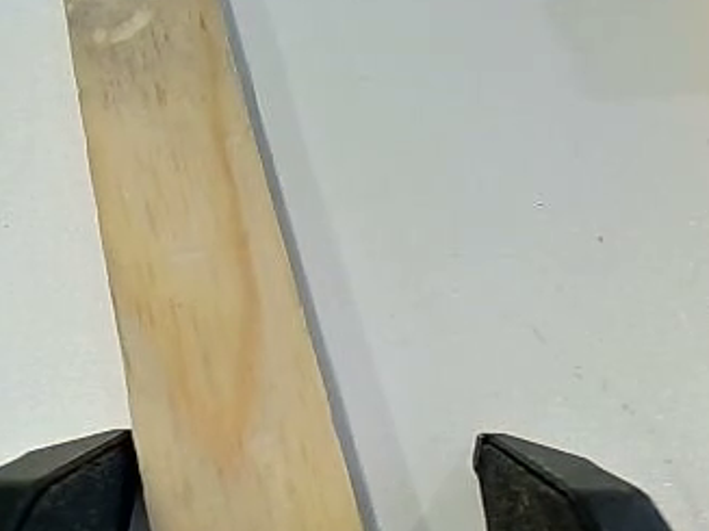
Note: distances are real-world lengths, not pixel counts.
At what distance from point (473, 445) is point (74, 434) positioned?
65mm

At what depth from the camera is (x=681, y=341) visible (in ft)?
0.377

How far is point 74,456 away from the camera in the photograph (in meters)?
0.073

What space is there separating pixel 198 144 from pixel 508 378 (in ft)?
0.210

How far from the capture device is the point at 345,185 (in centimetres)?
12.6

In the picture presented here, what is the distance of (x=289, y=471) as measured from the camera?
3.40 inches

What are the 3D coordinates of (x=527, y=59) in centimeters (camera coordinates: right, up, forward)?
(3.4, 3.9, 14.1)

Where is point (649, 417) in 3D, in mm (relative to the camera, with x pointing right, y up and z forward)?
(49, -25, 108)

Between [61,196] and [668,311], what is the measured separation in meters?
0.110

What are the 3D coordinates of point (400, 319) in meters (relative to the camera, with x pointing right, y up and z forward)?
(0.008, -0.009, 0.114)

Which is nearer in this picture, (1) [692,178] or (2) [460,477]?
(2) [460,477]

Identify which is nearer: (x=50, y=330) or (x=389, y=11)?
(x=50, y=330)

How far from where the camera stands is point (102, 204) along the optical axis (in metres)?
0.106

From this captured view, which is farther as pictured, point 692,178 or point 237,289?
point 692,178

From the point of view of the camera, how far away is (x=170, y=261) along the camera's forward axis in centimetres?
10.2

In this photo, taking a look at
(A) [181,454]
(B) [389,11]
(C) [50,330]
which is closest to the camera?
(A) [181,454]

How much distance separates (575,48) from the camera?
14.3 cm

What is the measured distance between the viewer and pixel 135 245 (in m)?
0.103

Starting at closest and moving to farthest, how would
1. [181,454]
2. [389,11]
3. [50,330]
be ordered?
[181,454] → [50,330] → [389,11]

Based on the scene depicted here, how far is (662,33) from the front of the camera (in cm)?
14.6
